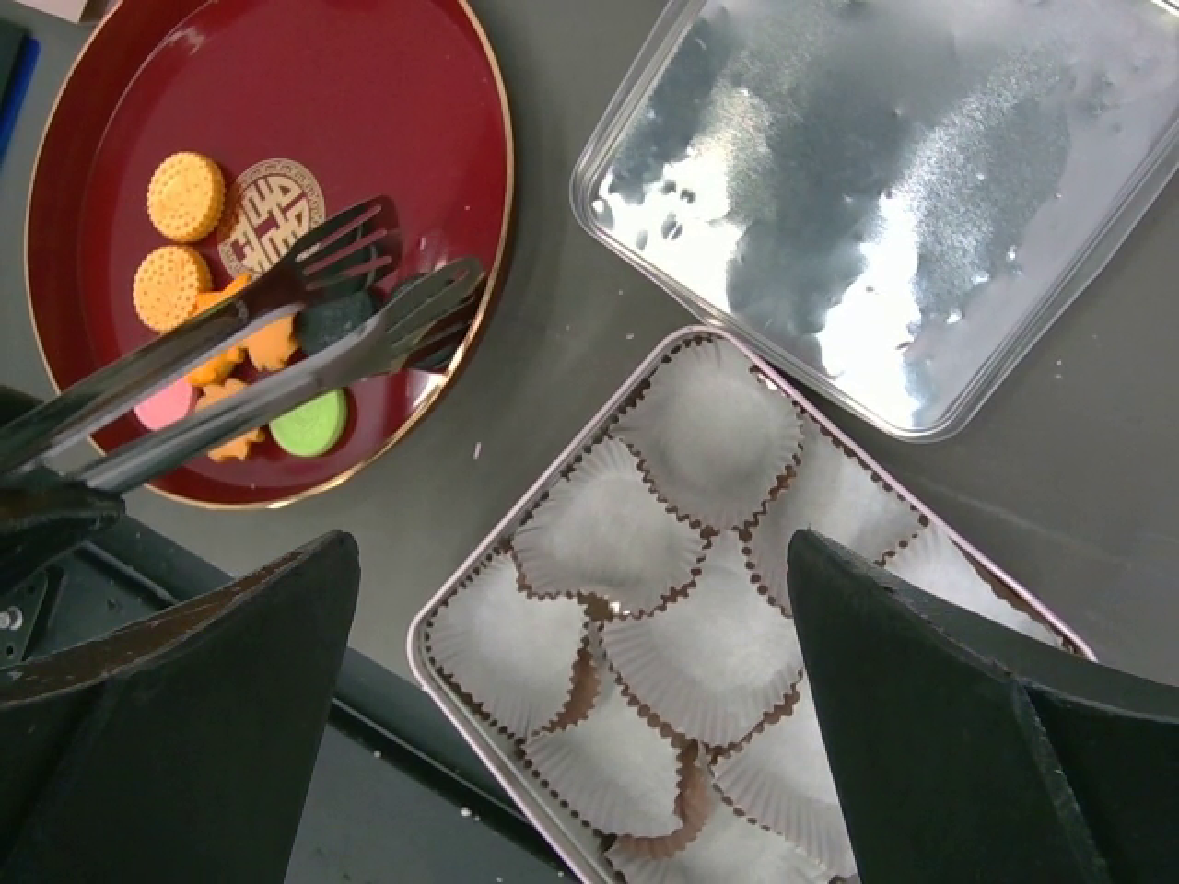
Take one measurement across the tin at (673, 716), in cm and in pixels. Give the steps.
Physical span ≈ 18.5 cm
Opposite edges: (557, 847), (887, 476)
Span in pixels = √((887 - 557)² + (847 - 476)²) = 497 px
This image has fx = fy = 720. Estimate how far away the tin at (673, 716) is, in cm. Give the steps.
Distance from the camera = focal length × physical span / span in pixels = 720 × 18.5 / 497 = 26.8 cm
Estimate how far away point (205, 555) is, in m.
0.39
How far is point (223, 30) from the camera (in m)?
0.40
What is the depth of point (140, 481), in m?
0.25
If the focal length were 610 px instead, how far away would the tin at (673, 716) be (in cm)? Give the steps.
Distance from the camera = focal length × physical span / span in pixels = 610 × 18.5 / 497 = 22.7 cm
